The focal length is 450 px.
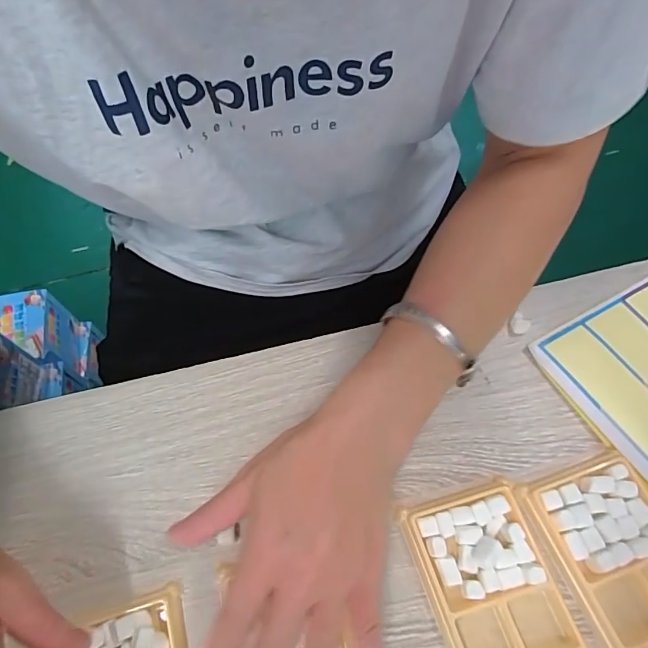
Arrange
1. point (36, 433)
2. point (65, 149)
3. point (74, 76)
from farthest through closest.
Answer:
point (36, 433)
point (65, 149)
point (74, 76)

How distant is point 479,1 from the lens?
0.227 meters

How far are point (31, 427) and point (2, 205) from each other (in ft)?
3.267

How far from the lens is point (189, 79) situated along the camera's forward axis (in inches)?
8.31

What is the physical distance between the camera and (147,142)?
206 mm

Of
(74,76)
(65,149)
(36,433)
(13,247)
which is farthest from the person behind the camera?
(13,247)

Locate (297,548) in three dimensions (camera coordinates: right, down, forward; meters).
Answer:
(-0.015, 0.113, 0.222)

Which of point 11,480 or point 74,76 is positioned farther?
point 11,480

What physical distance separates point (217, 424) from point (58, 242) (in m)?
1.068

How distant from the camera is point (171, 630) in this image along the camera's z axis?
0.827ft

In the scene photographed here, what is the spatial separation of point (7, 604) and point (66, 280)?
1093 millimetres

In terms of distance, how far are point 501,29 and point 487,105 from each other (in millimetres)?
46

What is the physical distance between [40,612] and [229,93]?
275 millimetres

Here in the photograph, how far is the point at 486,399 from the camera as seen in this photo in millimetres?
339

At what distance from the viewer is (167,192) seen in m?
0.232

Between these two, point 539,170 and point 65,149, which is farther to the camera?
point 539,170

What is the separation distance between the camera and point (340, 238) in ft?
1.169

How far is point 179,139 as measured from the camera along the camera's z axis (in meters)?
0.217

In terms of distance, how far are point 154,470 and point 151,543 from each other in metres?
0.047

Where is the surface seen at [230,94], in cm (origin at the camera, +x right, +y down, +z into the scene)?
(-4.6, -11.0, 21.5)

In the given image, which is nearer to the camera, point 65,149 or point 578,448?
point 65,149

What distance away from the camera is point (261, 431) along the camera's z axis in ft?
1.038

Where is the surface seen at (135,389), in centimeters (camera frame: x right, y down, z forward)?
(-14.6, 5.0, 32.6)
